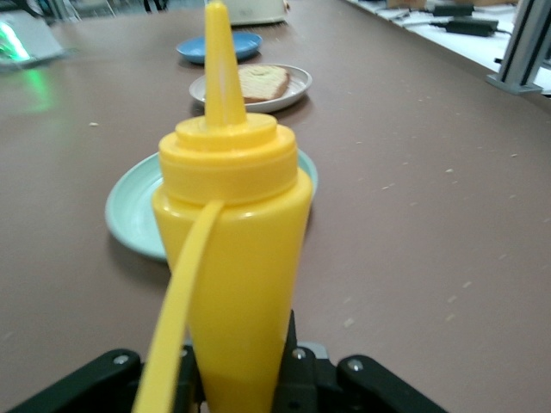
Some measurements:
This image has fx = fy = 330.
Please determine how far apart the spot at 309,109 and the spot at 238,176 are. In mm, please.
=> Just about 462 mm.
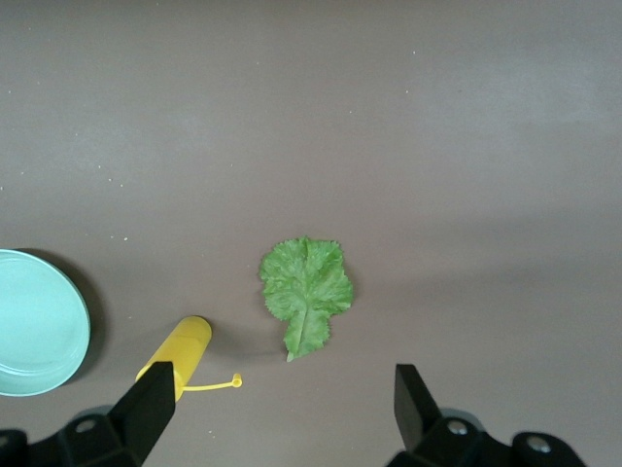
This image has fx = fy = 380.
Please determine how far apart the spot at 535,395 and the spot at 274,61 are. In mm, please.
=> Just about 574 mm.
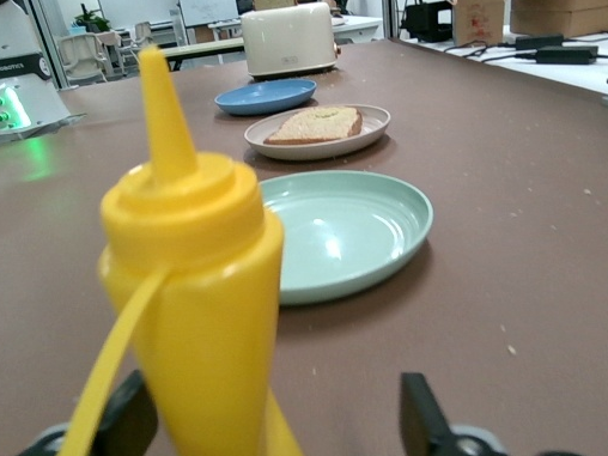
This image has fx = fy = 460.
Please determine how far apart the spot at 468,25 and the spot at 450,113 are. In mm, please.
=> Just about 739 mm.
